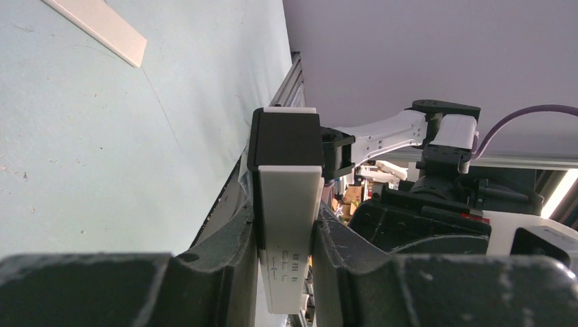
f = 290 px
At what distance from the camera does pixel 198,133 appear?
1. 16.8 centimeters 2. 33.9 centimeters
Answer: 2
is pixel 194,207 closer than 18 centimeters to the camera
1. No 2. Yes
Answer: 1
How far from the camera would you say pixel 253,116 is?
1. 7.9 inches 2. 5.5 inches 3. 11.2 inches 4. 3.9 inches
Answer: 4
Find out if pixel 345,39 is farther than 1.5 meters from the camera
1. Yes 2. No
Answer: 2
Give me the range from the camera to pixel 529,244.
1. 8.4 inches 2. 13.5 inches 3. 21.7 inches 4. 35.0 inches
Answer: 1
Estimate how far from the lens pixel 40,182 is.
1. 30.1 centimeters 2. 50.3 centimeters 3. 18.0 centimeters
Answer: 3
